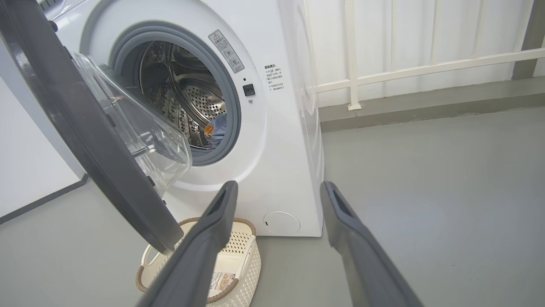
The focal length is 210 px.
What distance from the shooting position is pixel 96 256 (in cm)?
76.6

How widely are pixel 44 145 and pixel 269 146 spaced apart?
5.358 feet

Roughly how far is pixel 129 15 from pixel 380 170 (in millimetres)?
838

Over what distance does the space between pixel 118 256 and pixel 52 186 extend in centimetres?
112.3

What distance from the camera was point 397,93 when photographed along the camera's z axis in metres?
1.09

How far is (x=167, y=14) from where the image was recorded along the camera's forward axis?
36.1 cm

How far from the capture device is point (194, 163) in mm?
551

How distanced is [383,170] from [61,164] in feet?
6.09

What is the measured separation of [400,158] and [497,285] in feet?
1.64

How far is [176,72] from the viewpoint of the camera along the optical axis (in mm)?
735

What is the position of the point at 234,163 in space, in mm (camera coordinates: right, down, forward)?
(-92, 29, 518)

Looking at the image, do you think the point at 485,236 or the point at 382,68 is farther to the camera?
the point at 382,68

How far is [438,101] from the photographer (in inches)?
38.30

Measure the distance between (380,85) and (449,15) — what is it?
379 millimetres

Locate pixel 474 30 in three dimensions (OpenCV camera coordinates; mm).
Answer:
(864, -520, 840)

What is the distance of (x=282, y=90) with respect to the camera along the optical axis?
1.228 ft

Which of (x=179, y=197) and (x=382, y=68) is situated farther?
(x=382, y=68)

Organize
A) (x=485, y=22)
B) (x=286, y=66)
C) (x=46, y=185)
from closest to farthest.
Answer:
(x=286, y=66) → (x=485, y=22) → (x=46, y=185)

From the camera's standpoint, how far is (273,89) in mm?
377

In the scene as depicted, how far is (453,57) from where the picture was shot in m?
0.91

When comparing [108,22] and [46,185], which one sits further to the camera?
[46,185]

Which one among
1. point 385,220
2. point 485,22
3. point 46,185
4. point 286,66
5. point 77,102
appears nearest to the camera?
point 77,102

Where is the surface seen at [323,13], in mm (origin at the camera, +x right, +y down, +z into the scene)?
(234, -622, 925)
